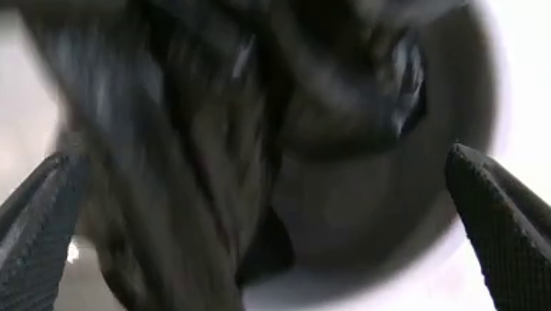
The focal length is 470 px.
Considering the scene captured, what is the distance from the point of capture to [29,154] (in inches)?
19.80

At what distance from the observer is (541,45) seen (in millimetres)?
463

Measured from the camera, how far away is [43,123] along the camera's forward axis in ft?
1.650

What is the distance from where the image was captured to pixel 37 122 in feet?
1.650

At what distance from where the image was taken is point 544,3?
18.39 inches

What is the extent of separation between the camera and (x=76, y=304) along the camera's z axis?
1.526ft

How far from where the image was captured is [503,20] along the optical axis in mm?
472

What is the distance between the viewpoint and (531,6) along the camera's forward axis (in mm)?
468

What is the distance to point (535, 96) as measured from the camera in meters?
0.458
